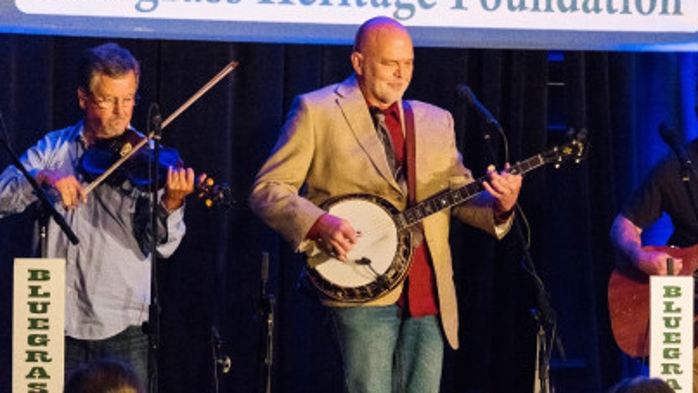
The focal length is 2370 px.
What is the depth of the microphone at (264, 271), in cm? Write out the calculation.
Opposite edges: (265, 251), (264, 296)
True span across the view ≈ 17.7 cm
Apparent span = √((265 − 264)² + (296 − 251)²) = 45 px
Distance from the camera = focal length × true span ÷ apparent span = 2370 × 17.7 ÷ 45 = 932.2 cm
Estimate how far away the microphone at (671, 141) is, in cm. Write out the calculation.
Opposite edges: (661, 122), (680, 155)
True span across the view ≈ 15.1 cm
Apparent span = √((680 − 661)² + (155 − 122)²) = 38 px
Distance from the camera = focal length × true span ÷ apparent span = 2370 × 15.1 ÷ 38 = 941.8 cm
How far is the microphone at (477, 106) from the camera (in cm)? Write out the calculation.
Opposite edges: (458, 84), (498, 131)
True span across the view ≈ 23.4 cm
Apparent span = √((498 − 458)² + (131 − 84)²) = 62 px
Distance from the camera = focal length × true span ÷ apparent span = 2370 × 23.4 ÷ 62 = 894.5 cm
